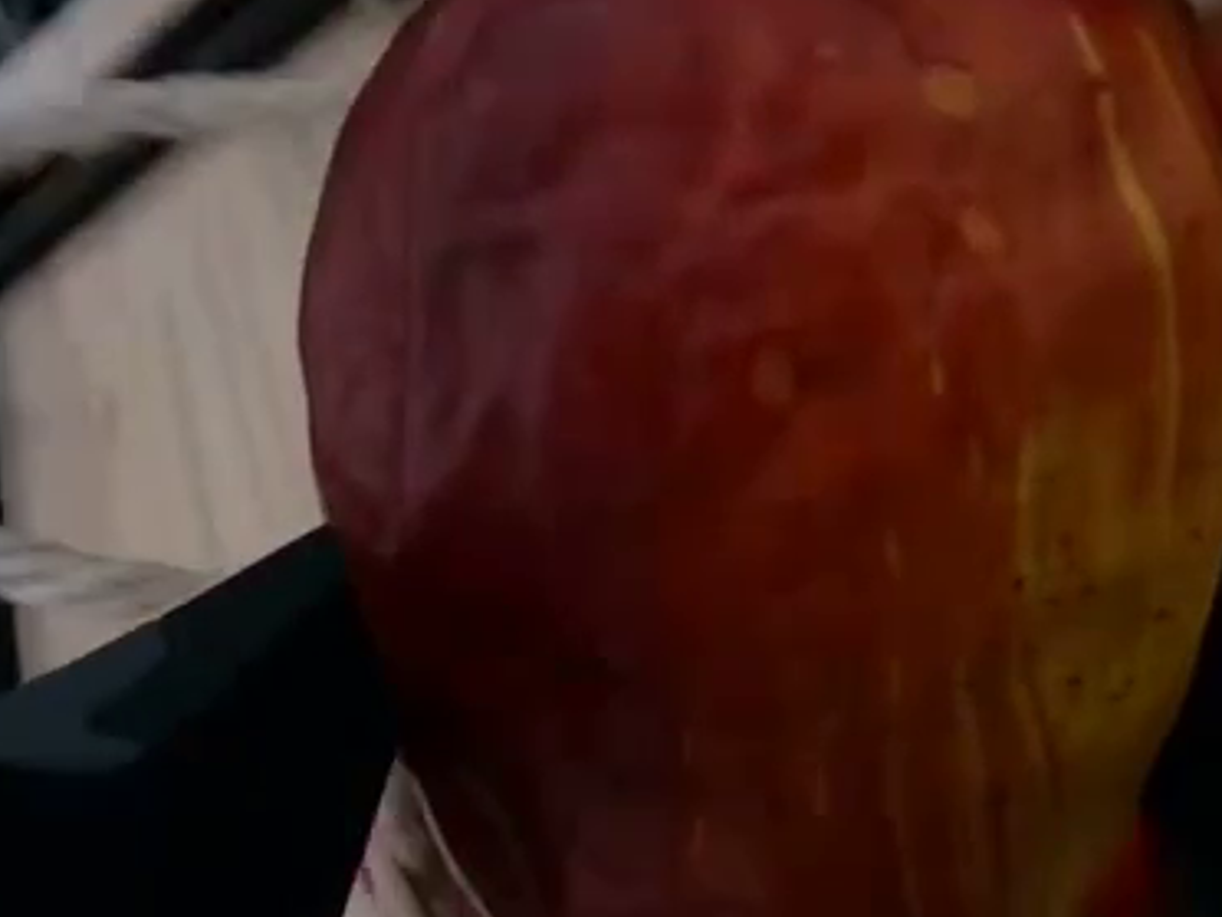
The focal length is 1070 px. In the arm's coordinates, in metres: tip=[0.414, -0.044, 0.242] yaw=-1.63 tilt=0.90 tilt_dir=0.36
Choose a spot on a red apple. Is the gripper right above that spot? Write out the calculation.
Red apple: pixel (776, 425)
Where the gripper would land: (767, 552)
Offset right in the picture ≈ 0.019 m
Offset up in the picture ≈ -0.006 m, after correcting for the viewing angle (in raw pixels, the point is above the landing spot)
Picture right, in the arm's axes = (cos(yaw), sin(yaw)) = (cos(-1.63), sin(-1.63)) = (-0.059, -0.998)
Picture up, in the arm's axes = (-sin(yaw), cos(yaw)) = (0.998, -0.059)
Move = offset right × picture right + offset up × picture up = 0.019 × (-0.059, -0.998) + (-0.006) × (0.998, -0.059) = (-0.007, -0.019) m
Target = tip + move = (0.414, -0.044) + (-0.007, -0.019) = (0.407, -0.063) m
Distance to move = √((-0.007)² + (-0.019)²) = 0.02025 m
Lined up (within 0.02 m)? 0.02025 ≥ 0.02, so no
